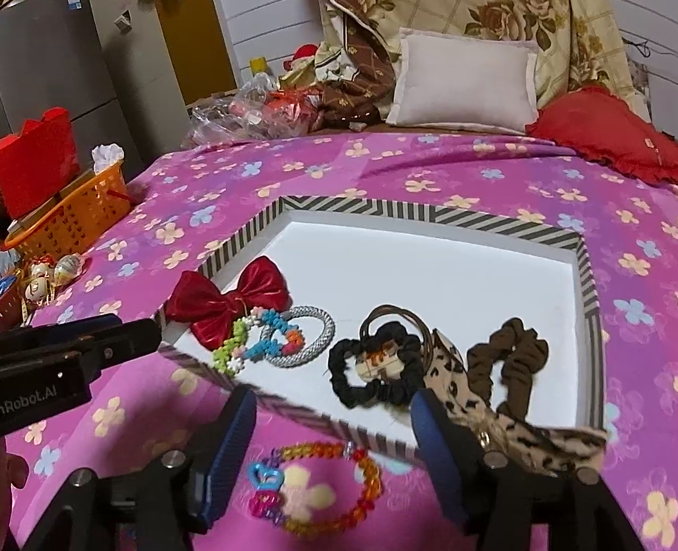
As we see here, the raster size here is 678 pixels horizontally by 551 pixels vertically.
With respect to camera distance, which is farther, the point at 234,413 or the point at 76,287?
the point at 76,287

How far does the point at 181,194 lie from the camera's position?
0.596 metres

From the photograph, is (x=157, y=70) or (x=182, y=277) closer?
(x=182, y=277)

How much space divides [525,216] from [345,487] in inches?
13.18

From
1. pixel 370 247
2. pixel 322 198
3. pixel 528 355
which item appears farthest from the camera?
pixel 322 198

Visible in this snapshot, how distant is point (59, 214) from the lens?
1.484ft

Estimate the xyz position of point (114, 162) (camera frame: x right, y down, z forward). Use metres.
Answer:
(-0.456, -0.246, 0.545)

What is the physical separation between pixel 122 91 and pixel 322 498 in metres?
2.042

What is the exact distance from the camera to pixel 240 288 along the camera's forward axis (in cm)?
28.3

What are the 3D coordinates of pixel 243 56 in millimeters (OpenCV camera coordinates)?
(-370, -891, 1089)

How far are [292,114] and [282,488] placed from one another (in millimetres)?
928

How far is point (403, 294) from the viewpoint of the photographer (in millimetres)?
266

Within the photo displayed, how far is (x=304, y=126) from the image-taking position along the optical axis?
2.869ft

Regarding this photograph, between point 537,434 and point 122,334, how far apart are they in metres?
0.204

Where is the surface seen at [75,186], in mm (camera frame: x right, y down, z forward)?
(-520, -195, 491)

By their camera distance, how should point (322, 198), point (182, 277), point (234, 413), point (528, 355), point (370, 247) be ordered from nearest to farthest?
point (234, 413) → point (528, 355) → point (182, 277) → point (370, 247) → point (322, 198)

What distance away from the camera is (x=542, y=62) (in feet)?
2.220

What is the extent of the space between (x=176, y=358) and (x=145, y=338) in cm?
9.3

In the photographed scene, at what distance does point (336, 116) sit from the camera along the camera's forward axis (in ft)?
2.830

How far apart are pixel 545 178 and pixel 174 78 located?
1569 mm

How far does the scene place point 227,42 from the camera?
105.1 cm

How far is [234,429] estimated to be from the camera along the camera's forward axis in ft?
0.295
